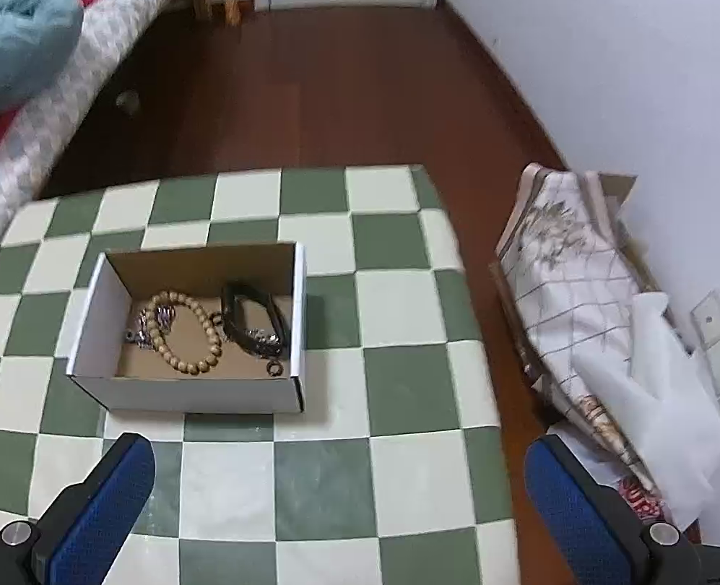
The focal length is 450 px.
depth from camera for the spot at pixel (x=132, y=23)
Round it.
It's roughly 92cm from the lens.
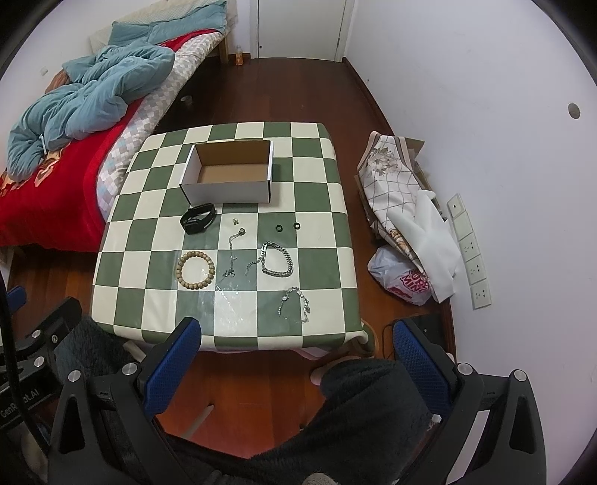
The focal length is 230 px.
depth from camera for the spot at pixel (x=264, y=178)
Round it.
It's roughly 49cm from the lens.
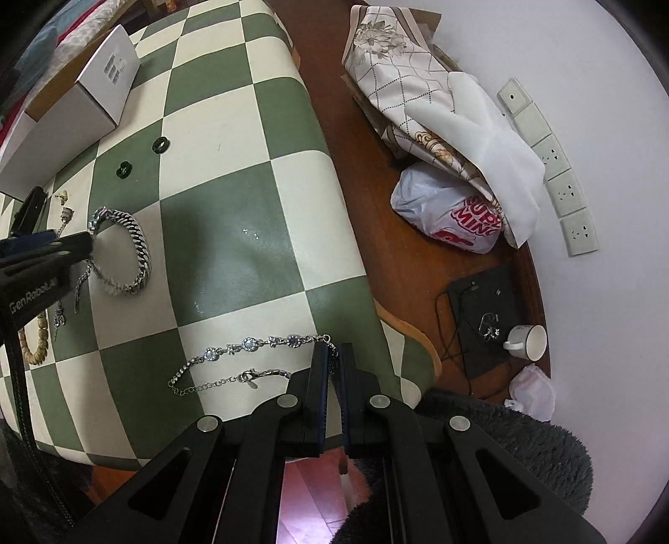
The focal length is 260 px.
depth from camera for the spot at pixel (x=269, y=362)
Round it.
It's roughly 13cm from the lens.
